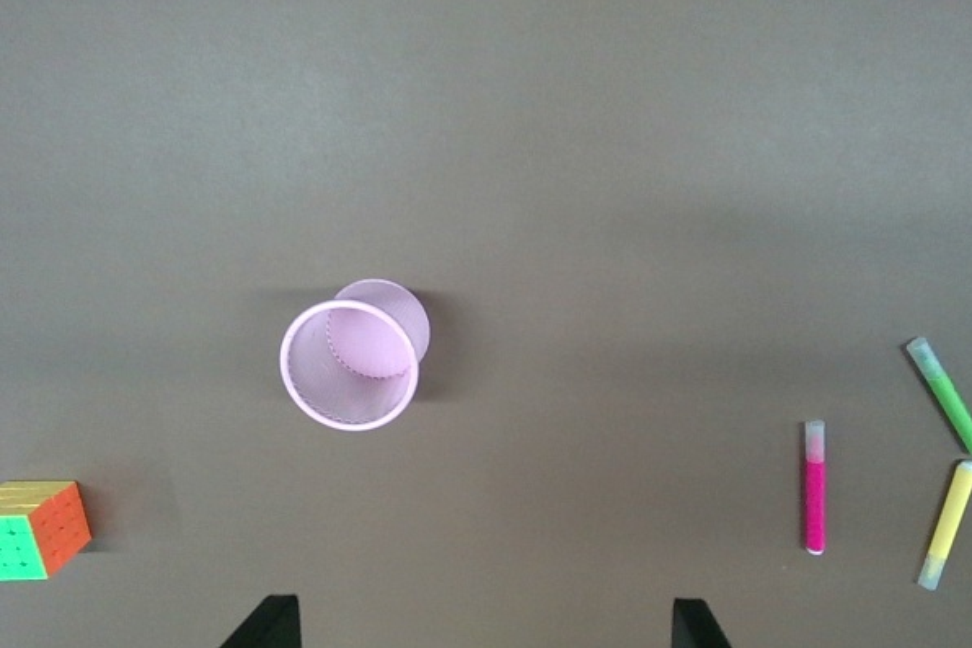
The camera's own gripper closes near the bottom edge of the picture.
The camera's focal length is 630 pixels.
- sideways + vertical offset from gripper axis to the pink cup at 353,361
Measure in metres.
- 0.130 metres to the left; 0.060 metres up
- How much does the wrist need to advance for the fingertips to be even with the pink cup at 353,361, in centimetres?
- 35.0 centimetres
